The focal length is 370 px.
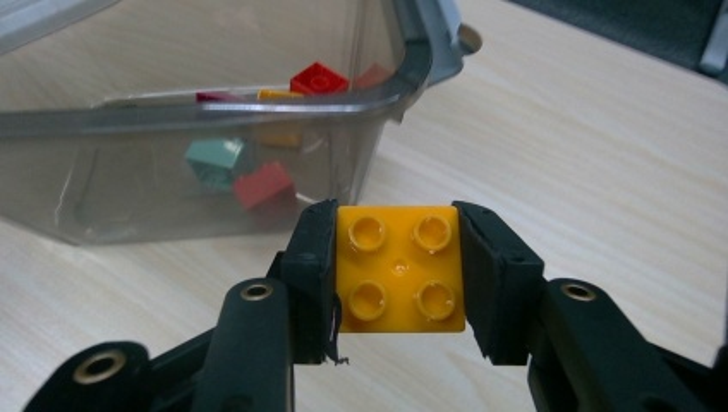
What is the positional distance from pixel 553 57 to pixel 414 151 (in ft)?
0.594

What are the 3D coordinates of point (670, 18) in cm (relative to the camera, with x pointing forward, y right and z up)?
(148.3, 122.8, 75.0)

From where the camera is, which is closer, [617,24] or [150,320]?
[150,320]

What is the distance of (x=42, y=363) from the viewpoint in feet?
0.656

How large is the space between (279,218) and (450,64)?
129mm

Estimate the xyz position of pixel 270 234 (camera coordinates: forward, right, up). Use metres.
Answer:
(0.244, -0.061, -0.019)

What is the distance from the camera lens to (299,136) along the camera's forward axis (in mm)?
149

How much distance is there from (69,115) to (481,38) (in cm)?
33.8

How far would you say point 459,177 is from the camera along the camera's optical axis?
0.273 meters

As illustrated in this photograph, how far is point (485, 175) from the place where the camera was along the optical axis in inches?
10.84

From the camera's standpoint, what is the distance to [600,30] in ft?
4.635

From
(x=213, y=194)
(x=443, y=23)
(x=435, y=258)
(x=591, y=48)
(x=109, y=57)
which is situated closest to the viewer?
(x=435, y=258)

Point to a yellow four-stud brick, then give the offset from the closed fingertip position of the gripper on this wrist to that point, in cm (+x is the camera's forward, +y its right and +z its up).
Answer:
[399,268], offset (-1.8, 0.0, -0.9)

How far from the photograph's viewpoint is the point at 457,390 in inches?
8.09

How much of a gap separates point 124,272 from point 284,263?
0.663ft

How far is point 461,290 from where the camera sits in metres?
0.093

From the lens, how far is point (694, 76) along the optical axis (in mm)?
346

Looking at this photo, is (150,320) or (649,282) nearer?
(150,320)
